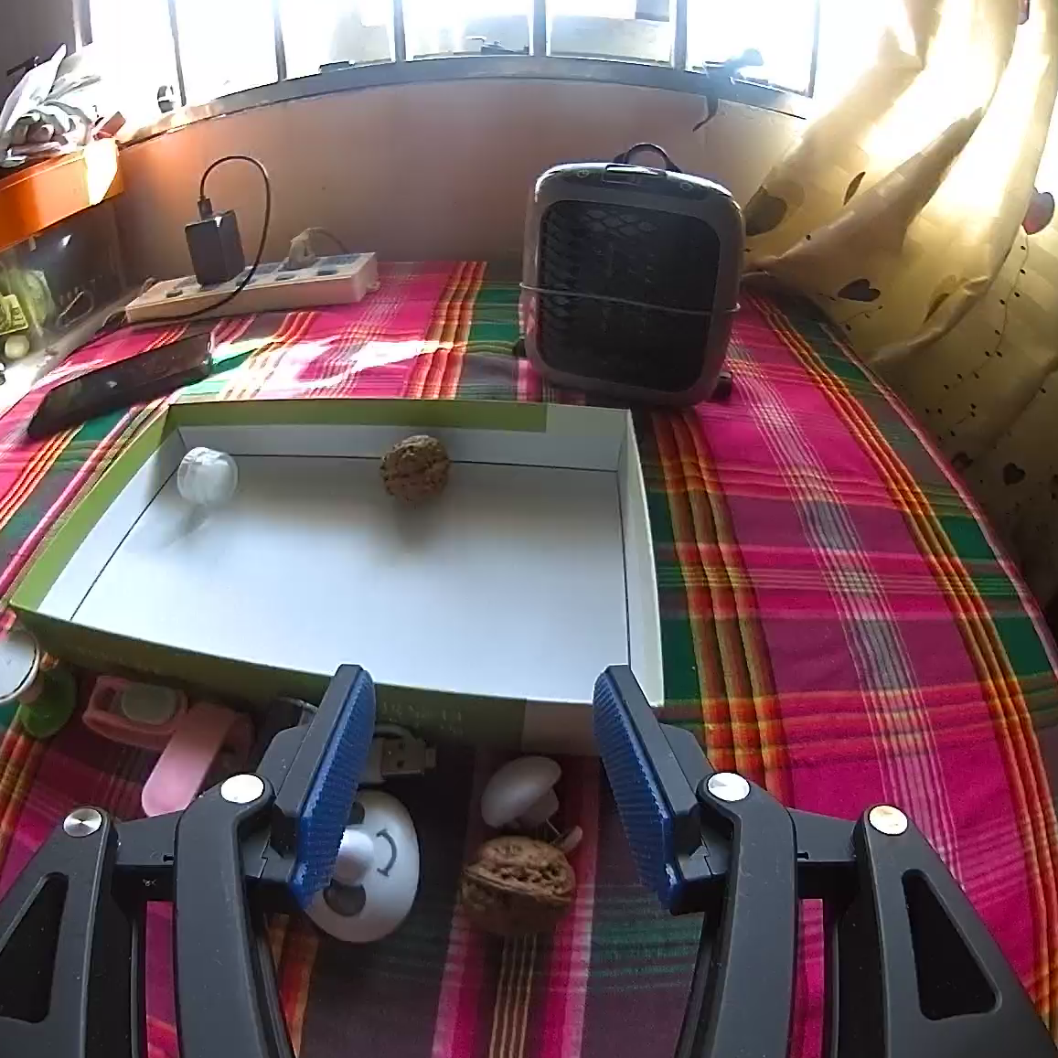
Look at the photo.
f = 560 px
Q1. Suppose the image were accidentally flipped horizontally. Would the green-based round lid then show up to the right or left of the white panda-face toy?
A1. Right.

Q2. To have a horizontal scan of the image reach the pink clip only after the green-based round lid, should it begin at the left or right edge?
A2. Left.

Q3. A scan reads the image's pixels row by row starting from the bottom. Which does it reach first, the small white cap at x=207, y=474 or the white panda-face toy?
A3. The white panda-face toy.

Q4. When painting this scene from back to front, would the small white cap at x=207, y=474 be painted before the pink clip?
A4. Yes.

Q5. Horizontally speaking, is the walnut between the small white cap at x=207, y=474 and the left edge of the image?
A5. No.

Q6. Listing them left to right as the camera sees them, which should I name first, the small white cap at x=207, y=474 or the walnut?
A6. The small white cap.

